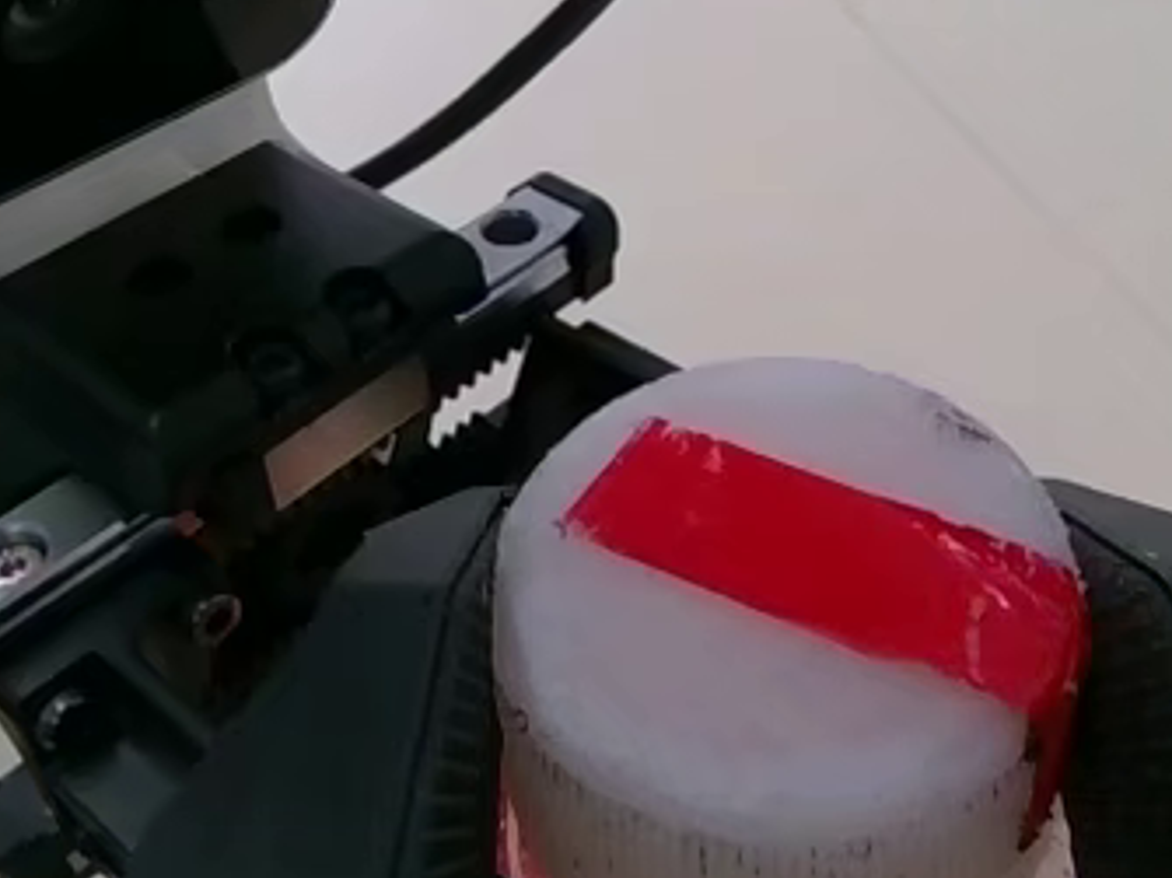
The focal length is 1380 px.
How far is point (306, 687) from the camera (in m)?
0.073
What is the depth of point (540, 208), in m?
0.151
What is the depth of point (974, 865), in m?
0.080
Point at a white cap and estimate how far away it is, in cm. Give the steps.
Location: (771, 809)
Endpoints: (498, 644), (1008, 707)
Size in pixels = √((1008 - 498)² + (707 - 644)²) = 514 px
Actual size ≈ 3.0 cm
Distance = focal length · actual size / size in pixels = 1380 · 3.0 / 514 = 8.1 cm
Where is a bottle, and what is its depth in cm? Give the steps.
Location: (795, 606)
Endpoints: (511, 811), (1052, 788)
Size in pixels = √((1052 - 511)² + (811 - 788)²) = 541 px
Actual size ≈ 3.3 cm
Distance = focal length · actual size / size in pixels = 1380 · 3.3 / 541 = 8.4 cm
